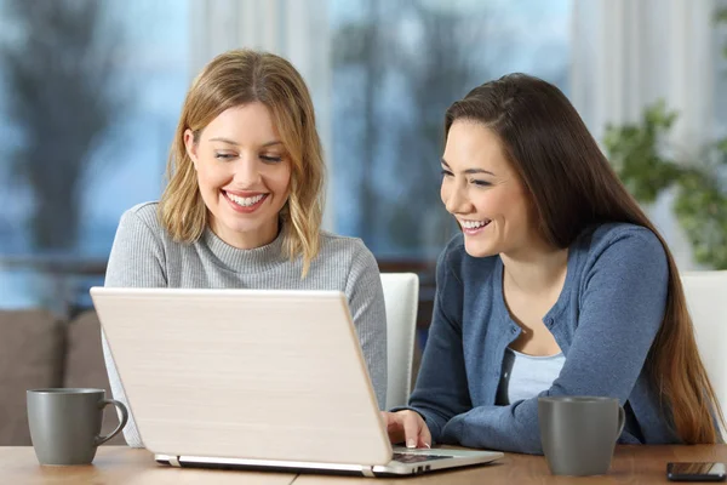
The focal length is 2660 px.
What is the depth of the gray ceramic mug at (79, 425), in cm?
318.0
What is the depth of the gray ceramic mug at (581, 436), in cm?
305.4
